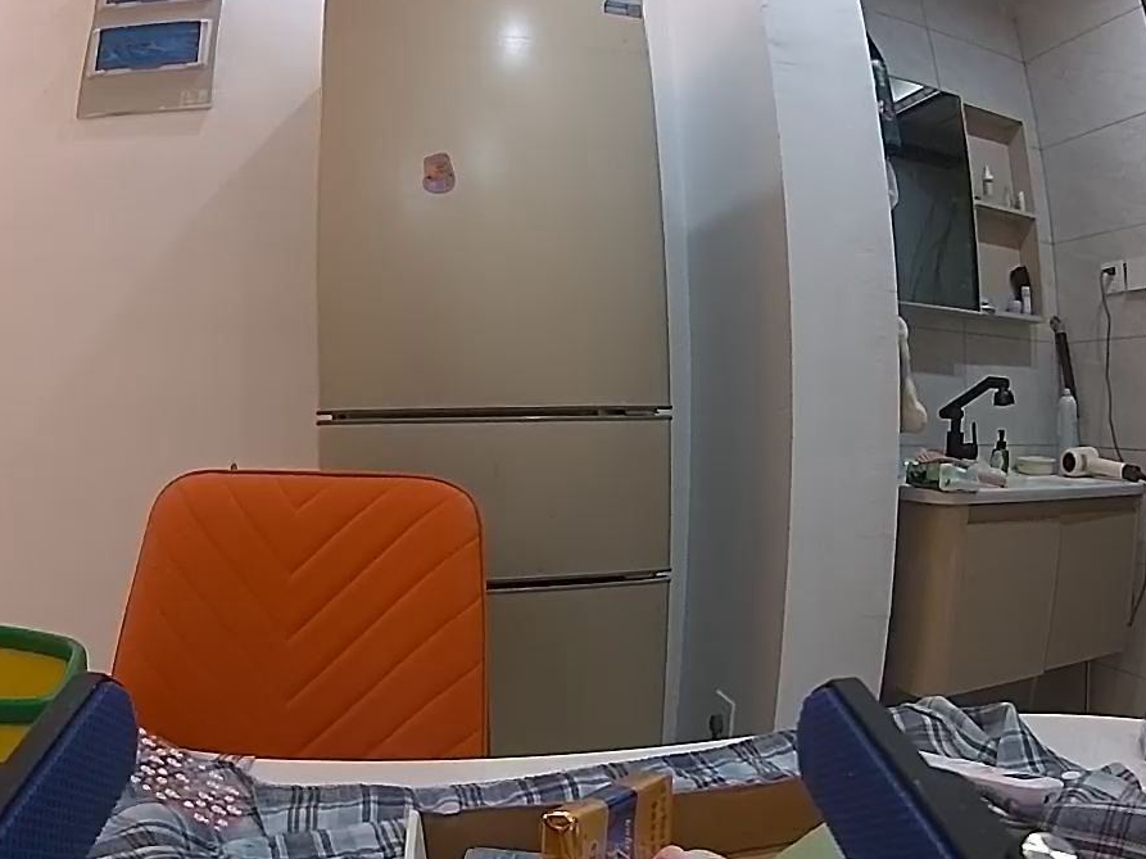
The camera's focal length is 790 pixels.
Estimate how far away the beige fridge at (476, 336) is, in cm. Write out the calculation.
Physical size ≈ 51.0 cm
Endpoints: (320, 338), (667, 335)
Size in the image = √((667 - 320)² + (338 - 335)²) = 347 px
Depth = focal length · physical size / size in the image = 790 · 51.0 / 347 = 116.1 cm
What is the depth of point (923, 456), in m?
1.346
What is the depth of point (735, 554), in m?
1.470
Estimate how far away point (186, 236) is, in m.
1.560
